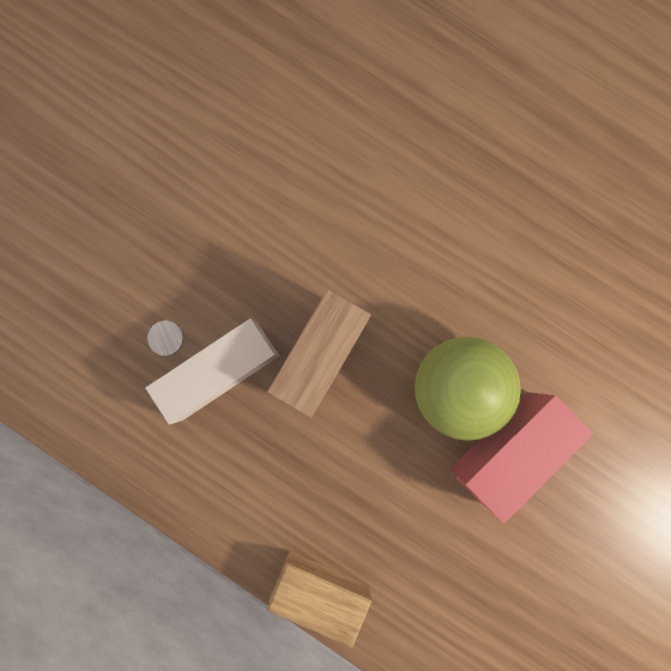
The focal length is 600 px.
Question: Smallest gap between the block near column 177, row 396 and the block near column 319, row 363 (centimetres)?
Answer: 1 cm.

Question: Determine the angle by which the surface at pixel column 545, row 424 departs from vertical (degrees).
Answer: 90°.

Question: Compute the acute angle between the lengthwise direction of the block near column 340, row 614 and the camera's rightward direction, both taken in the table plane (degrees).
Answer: 23°.

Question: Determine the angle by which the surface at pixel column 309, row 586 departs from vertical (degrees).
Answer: 90°.

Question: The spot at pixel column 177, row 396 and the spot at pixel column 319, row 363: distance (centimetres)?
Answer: 10 cm.

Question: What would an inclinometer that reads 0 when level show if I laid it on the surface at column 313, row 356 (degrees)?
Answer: 0°.

